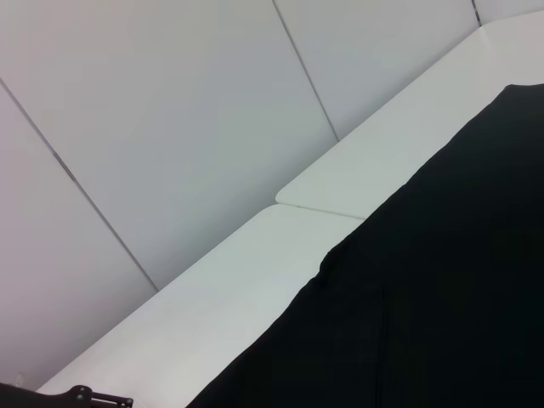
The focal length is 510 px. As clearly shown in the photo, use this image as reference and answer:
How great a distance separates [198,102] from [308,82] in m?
0.192

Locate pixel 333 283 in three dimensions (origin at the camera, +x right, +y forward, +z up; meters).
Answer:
(0.057, 0.519, -0.079)

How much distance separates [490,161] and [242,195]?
38.5cm

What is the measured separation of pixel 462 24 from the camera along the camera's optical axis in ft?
3.181

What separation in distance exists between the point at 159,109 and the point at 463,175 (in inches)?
16.46

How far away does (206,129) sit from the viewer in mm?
771

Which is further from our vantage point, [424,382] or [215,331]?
[215,331]

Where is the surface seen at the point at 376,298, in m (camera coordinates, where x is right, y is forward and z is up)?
(0.090, 0.468, -0.085)

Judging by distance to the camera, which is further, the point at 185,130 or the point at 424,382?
the point at 185,130

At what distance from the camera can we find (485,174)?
0.553 m

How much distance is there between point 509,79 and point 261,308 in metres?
0.482

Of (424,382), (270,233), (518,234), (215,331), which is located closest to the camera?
(424,382)

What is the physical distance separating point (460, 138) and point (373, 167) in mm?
117

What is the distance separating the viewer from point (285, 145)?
33.08 inches

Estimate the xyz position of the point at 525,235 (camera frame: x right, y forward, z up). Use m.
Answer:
(0.213, 0.445, -0.026)

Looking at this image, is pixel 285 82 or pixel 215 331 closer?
pixel 215 331

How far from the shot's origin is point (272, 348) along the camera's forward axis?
481 millimetres

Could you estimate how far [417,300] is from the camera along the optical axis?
441mm

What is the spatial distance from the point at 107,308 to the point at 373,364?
0.469 metres

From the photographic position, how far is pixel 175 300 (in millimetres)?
668

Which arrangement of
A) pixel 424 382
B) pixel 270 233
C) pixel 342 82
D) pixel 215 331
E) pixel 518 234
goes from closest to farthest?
pixel 424 382, pixel 518 234, pixel 215 331, pixel 270 233, pixel 342 82

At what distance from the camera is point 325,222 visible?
0.644 m

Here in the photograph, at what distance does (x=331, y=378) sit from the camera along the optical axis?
0.417 m
